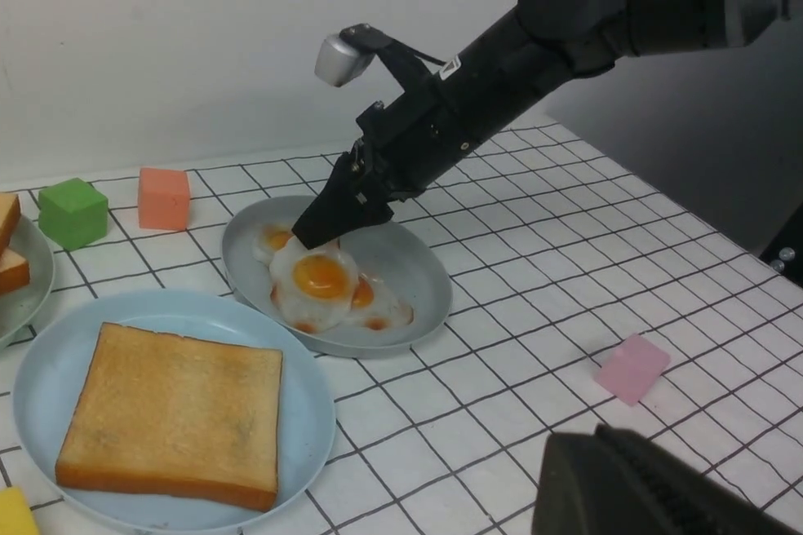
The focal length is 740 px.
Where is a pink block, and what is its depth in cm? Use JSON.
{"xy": [633, 369], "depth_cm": 55.5}
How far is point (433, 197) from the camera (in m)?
0.765
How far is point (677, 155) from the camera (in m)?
1.213
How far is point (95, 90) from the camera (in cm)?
57.8
